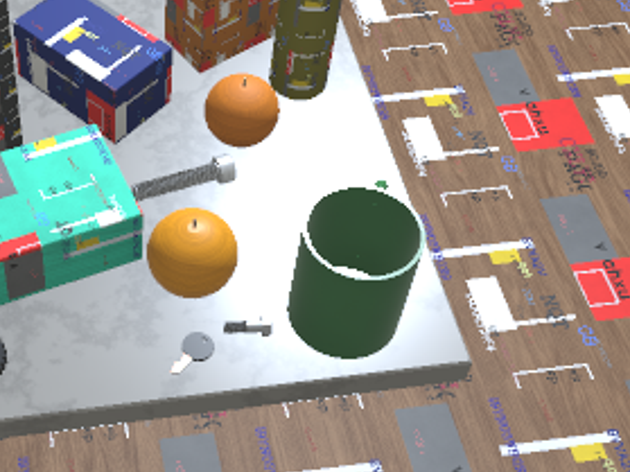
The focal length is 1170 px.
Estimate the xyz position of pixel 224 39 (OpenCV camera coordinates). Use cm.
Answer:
(-8.4, -18.3, 109.1)

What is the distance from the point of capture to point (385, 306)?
883 millimetres

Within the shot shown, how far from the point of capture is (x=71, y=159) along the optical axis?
0.941 m

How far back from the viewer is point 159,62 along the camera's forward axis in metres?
1.017

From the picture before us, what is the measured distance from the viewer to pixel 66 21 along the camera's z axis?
1.028 metres

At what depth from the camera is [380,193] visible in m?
0.901

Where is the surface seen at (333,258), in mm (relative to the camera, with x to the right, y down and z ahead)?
(13, 18, 970)

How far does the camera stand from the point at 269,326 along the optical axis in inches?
36.40

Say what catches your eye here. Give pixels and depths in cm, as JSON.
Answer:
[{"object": "bolt", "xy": [188, 179], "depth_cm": 100.2}]

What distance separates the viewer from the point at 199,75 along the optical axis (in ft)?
3.614

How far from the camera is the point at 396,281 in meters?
0.861
